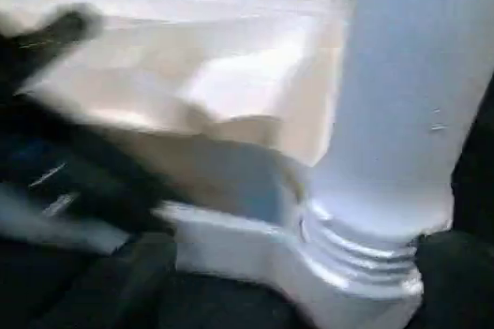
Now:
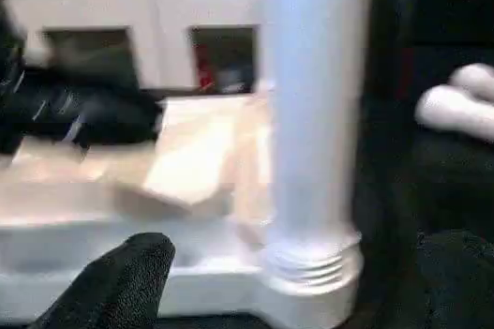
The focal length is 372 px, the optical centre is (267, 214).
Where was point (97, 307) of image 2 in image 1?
on the gripper
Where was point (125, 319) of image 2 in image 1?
on the gripper
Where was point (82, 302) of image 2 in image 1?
on the gripper
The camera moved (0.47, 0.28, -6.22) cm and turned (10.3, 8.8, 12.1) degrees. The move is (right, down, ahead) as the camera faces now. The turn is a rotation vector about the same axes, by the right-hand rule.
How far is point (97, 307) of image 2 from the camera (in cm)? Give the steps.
Same point in image 1: it moves with the camera, so can't triangulate
Depth: about 6.9 cm
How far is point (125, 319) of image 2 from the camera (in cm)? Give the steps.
Same point in image 1: it moves with the camera, so can't triangulate
Depth: about 7.6 cm
